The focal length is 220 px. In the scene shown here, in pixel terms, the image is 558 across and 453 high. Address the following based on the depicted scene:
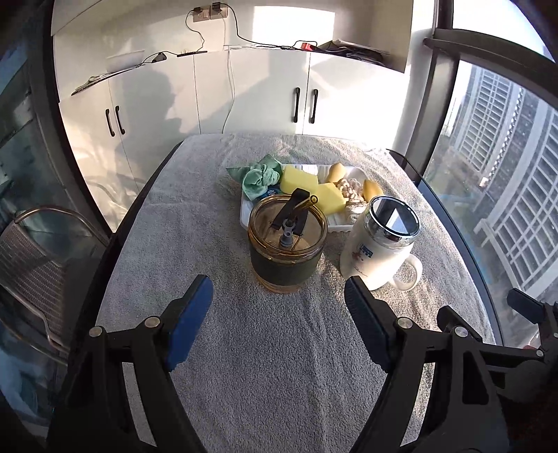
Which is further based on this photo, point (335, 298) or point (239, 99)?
point (239, 99)

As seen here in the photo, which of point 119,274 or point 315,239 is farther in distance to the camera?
point 119,274

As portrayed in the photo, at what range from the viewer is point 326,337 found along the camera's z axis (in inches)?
9.54

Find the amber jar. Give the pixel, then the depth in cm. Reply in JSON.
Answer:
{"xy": [288, 244], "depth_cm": 21.8}

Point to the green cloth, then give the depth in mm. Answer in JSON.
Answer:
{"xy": [260, 176], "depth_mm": 359}

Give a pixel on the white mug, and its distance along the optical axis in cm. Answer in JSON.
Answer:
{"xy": [380, 244], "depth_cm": 23.0}

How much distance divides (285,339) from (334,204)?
256 millimetres

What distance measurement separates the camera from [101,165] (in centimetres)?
77.2

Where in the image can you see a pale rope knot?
(351, 190)

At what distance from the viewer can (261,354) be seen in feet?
0.74

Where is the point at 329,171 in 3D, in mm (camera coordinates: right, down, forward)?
(111, -110, 440)

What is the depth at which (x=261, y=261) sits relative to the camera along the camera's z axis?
23.2 centimetres

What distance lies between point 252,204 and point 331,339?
0.26 m

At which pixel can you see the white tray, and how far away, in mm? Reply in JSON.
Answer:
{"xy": [340, 225], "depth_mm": 347}

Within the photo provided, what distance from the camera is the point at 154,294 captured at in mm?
268

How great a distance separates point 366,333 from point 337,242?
0.28 metres

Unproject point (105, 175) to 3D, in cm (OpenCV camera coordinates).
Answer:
(-86.9, -24.1, 81.7)

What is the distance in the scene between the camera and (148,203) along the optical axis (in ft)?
1.32

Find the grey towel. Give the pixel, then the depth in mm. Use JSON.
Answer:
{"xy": [279, 348], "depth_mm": 232}

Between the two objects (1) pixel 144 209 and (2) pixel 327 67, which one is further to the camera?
(2) pixel 327 67

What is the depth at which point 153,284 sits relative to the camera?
0.28 meters

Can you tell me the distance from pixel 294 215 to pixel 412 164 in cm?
77.8

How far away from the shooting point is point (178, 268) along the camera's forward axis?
0.994ft
